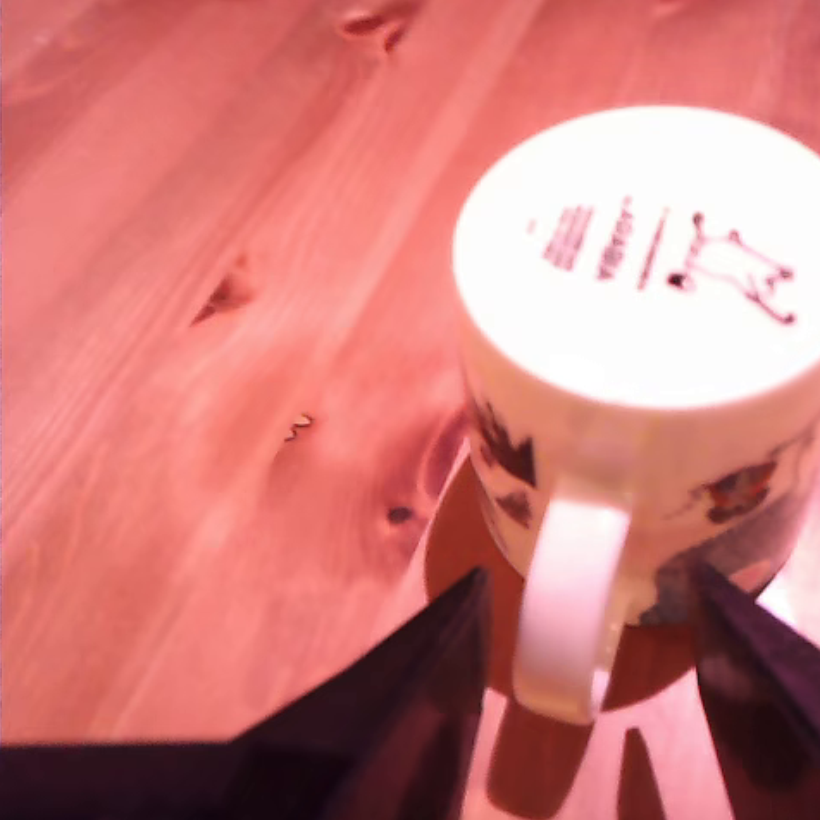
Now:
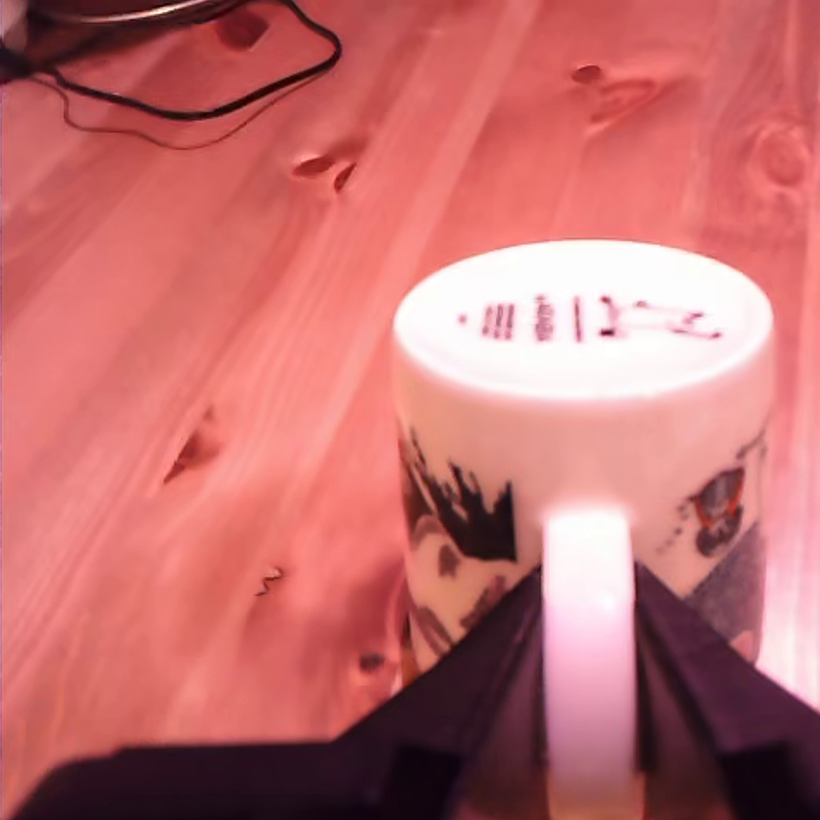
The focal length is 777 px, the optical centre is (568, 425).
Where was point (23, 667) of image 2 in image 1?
[38, 490]
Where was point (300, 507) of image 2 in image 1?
[333, 359]
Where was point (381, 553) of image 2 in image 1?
[415, 411]
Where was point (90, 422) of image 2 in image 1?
[119, 258]
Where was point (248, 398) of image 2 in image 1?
[284, 249]
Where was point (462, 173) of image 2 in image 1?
[520, 42]
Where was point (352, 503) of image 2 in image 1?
[387, 361]
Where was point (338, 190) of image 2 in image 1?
[388, 50]
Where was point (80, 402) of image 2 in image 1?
[109, 237]
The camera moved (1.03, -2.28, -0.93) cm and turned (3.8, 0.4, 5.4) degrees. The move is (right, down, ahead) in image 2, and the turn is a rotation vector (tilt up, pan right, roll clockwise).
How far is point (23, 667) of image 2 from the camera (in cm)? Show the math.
Same point in image 1: (38, 490)
Lens distortion: small
Corrected for the turn = (38, 490) rotated by (-3.8, -0.4, -5.4) degrees = (36, 593)
Shift in y = 593 - 667 = -74 px
Pixels from centre = 593 - 425 = 168 px
Depth = (focal length * move down - pixels from centre * move ahead) / shift = (777 * (-2.28) - 168 * (-0.93)) / (-74) = (-1771.56 - (-156.24)) / (-74) = -1615.32 / (-74) = 21.8 cm
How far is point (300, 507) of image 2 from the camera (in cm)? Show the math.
Same point in image 1: (333, 359)
Lens distortion: small
Corrected for the turn = (333, 359) rotated by (-3.8, -0.4, -5.4) degrees = (325, 433)
Shift in y = 433 - 507 = -74 px
Pixels from centre = 433 - 425 = 8 px
Depth = (focal length * move down - pixels from centre * move ahead) / shift = (777 * (-2.28) - 8 * (-0.93)) / (-74) = (-1771.56 - (-7.44)) / (-74) = -1764.12 / (-74) = 23.8 cm
